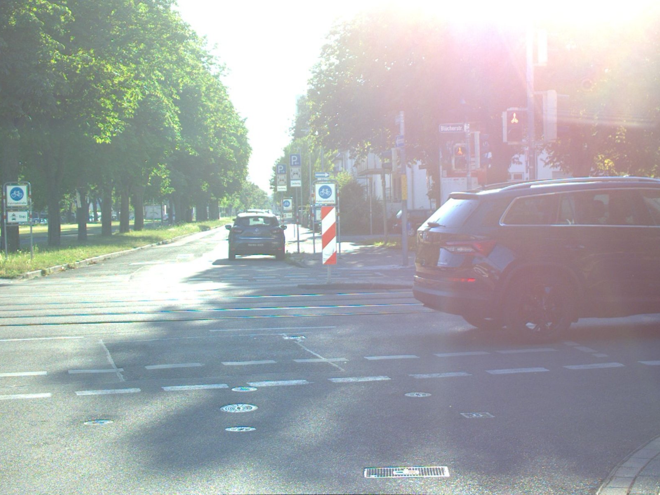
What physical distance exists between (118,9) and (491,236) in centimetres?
3371

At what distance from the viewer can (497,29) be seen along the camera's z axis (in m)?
37.0

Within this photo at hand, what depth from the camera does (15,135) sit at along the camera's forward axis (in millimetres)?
50704

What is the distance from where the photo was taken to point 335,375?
1252cm

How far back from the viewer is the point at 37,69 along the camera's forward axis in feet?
122

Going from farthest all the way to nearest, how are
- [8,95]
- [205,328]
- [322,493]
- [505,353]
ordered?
[8,95] → [205,328] → [505,353] → [322,493]

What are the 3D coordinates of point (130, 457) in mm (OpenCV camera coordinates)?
(-1254, 1311, 8897)

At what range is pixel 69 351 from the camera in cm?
1463

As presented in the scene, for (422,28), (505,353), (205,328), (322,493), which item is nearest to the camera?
(322,493)

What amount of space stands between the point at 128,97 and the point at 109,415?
146 ft

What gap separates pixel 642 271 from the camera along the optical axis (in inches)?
570

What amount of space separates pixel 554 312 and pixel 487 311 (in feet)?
2.21

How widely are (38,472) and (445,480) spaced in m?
2.42

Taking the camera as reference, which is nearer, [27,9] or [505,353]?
[505,353]

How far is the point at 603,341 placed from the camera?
1470cm

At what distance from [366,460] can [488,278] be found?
6016 millimetres

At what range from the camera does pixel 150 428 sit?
9825mm

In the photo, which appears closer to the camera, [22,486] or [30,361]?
[22,486]

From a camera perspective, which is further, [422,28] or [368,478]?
[422,28]

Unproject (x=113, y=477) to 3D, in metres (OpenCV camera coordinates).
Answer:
(-1.25, 1.32, 8.16)

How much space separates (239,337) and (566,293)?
3.67 metres

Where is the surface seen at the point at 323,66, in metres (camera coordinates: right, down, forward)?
(-0.25, -7.01, 54.98)

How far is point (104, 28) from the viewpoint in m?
45.8
